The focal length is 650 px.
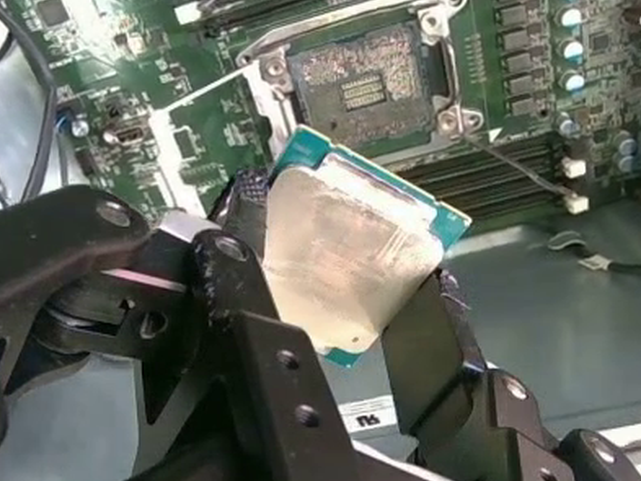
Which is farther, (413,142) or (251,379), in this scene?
(413,142)

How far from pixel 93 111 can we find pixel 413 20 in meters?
0.152

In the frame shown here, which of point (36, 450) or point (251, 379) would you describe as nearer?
point (251, 379)

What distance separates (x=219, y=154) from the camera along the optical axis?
1.051ft

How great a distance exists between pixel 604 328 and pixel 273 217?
0.616 feet

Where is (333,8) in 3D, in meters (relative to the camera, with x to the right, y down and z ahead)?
(0.005, -0.099, 0.286)

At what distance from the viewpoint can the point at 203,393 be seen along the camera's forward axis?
8.9 centimetres

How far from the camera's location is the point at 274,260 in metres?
0.147

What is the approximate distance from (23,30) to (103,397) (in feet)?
0.577

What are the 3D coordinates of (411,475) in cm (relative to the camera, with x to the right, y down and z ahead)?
(1.3, 3.2, 8.7)

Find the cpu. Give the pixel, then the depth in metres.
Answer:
[340,255], 0.147 metres

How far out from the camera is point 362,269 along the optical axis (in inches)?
5.87

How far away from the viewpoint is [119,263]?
100 mm

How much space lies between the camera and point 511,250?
1.101ft

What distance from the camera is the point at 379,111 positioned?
307mm

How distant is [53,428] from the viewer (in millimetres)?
305

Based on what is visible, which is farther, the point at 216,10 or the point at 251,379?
the point at 216,10

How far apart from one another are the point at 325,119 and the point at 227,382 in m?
0.236
